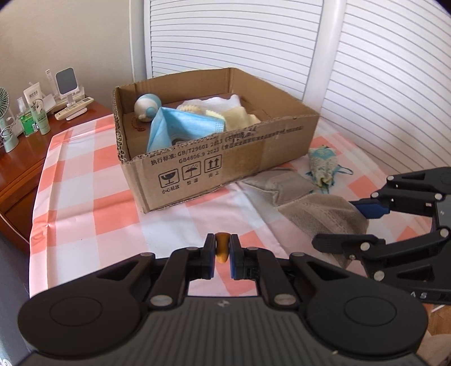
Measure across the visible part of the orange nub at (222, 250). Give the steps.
Real size ~ 2.0 cm
Opposite edges: (222, 232), (222, 263)
Apparent size = 263 - 232 = 31 px
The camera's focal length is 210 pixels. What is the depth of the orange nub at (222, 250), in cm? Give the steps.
Depth = focal length * real size / apparent size = 210 * 2.0 / 31 = 13.5 cm
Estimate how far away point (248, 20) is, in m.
0.436
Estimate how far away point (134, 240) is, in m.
0.197
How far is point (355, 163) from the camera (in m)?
0.305
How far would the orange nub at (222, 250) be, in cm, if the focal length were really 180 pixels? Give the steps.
Depth = focal length * real size / apparent size = 180 * 2.0 / 31 = 11.6 cm
